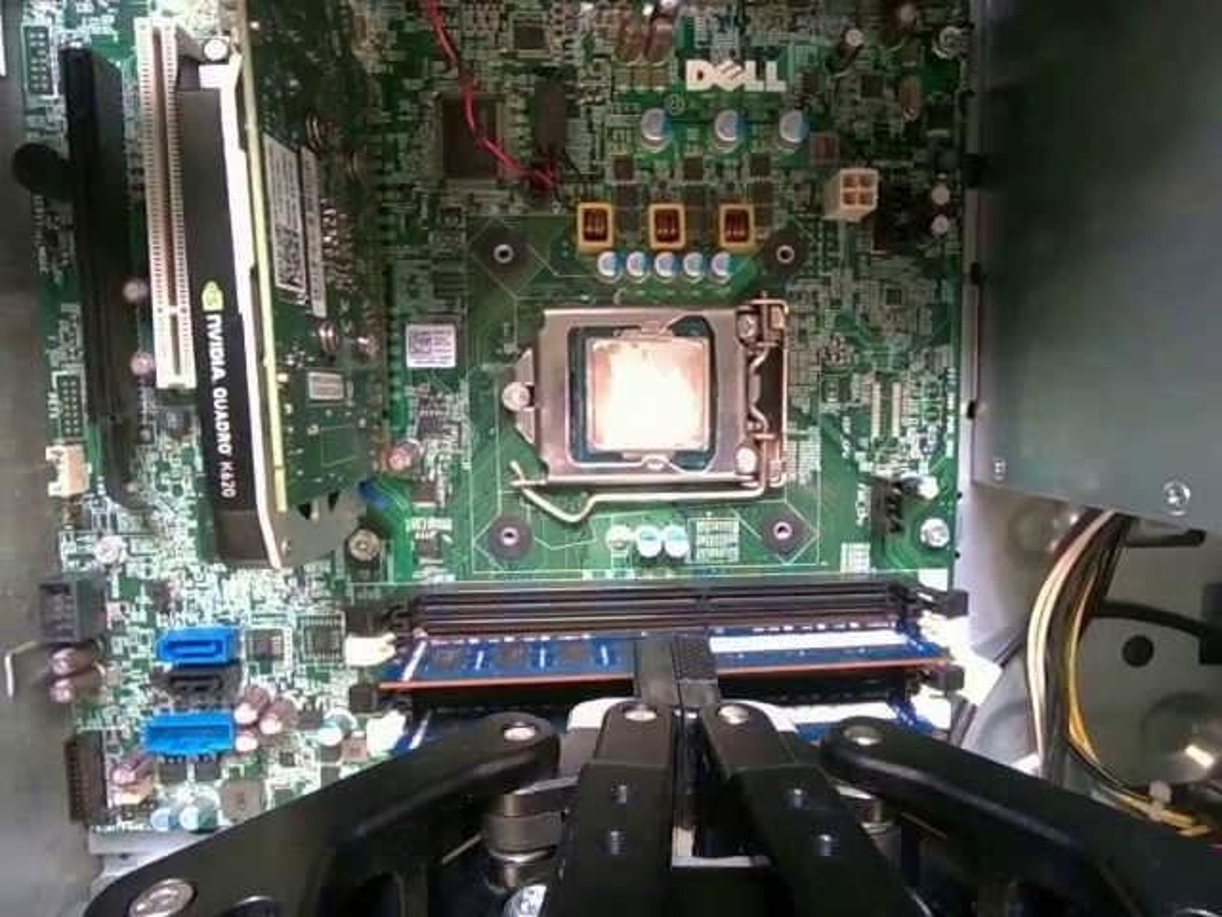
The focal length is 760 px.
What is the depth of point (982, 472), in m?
0.215
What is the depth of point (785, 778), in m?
0.098
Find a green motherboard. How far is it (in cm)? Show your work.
Pixel: (625, 329)
Edges: (46, 380), (957, 380)
Size in pixels = 957 − 46 = 911 px
Real size ≈ 24.4 cm
Distance from the camera = focal length × real size / size in pixels = 760 × 24.4 / 911 = 20.4 cm
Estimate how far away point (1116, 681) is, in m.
0.230
